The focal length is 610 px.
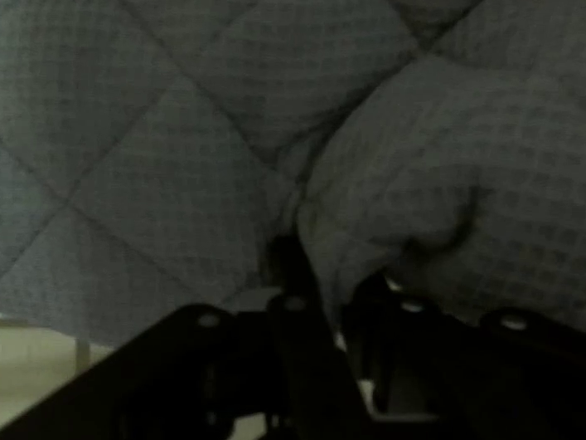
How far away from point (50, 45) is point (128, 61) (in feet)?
0.068

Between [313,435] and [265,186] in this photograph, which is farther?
[265,186]

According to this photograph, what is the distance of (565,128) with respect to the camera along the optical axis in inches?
4.95

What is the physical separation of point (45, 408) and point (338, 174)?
8.2cm

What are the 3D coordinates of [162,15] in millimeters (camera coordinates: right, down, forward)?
(-32, -51, 148)

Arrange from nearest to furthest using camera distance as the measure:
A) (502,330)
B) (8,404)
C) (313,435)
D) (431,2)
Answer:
1. (313,435)
2. (502,330)
3. (431,2)
4. (8,404)

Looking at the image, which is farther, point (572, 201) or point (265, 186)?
point (265, 186)

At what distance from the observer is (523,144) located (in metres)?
0.126

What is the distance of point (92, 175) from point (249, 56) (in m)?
0.052

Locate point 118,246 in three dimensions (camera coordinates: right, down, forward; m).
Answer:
(-0.048, 0.008, 0.164)

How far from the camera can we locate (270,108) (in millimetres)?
155

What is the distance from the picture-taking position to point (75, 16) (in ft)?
0.485

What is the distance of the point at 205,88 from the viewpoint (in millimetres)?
153

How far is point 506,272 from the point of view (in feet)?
0.445

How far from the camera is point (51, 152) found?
6.19 inches

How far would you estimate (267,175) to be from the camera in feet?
0.529

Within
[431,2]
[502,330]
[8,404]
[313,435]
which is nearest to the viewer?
[313,435]

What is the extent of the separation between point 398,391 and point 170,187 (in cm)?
7.6

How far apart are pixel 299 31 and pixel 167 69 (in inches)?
1.34

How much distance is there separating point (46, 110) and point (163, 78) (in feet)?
0.108

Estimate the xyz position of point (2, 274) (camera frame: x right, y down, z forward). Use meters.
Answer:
(-0.084, 0.016, 0.167)

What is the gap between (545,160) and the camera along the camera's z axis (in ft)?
0.412

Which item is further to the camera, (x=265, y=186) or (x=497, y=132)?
(x=265, y=186)
